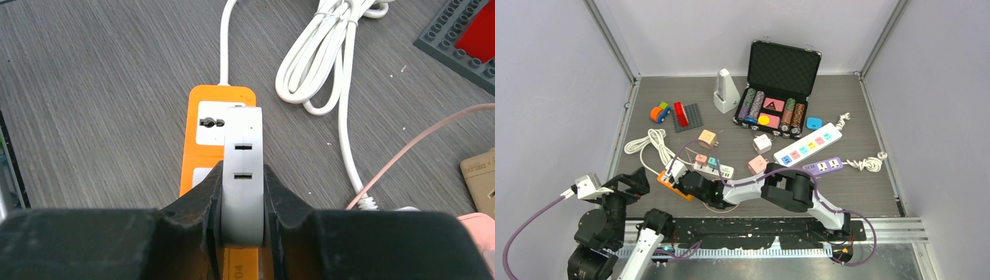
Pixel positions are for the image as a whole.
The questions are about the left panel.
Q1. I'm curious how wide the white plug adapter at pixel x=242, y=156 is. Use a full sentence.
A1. To fit around the white plug adapter at pixel x=242, y=156, the fingers should spread 0.6 inches.

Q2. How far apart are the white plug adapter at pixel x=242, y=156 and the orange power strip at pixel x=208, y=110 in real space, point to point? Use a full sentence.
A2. From the white plug adapter at pixel x=242, y=156 to the orange power strip at pixel x=208, y=110 it is 2.8 inches.

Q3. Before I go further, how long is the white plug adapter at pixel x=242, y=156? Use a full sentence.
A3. The actual length of the white plug adapter at pixel x=242, y=156 is close to 2.3 inches.

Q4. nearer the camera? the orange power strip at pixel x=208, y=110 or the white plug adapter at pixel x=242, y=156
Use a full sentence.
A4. Weighing the orange power strip at pixel x=208, y=110 against the white plug adapter at pixel x=242, y=156 for camera distance, the nearer is the white plug adapter.

